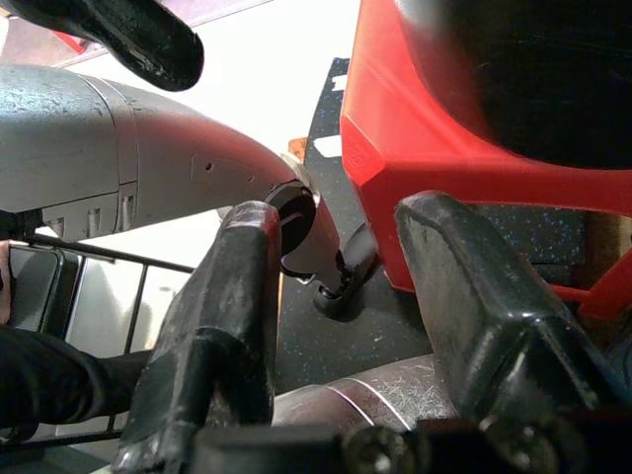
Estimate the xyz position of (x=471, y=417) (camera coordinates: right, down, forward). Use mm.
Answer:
(26, 32, 66)

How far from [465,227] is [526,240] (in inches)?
26.49

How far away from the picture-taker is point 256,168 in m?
0.319

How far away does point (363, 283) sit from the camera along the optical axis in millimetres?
739

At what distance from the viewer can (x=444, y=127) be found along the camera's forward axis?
271mm

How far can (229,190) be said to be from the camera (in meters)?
0.297

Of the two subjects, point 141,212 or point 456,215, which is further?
point 141,212

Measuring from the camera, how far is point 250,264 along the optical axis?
6.6 centimetres

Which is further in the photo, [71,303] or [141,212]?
[71,303]

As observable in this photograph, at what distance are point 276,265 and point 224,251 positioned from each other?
0.011 metres

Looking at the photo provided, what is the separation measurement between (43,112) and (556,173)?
272mm

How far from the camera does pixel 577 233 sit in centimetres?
63.6

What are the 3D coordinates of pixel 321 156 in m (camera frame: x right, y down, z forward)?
(0.010, -0.147, 0.825)

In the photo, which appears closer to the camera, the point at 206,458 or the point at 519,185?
the point at 206,458

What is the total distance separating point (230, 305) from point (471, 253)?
4.0 centimetres

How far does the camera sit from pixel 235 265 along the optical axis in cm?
6.6

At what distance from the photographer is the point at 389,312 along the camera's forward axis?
2.344 ft
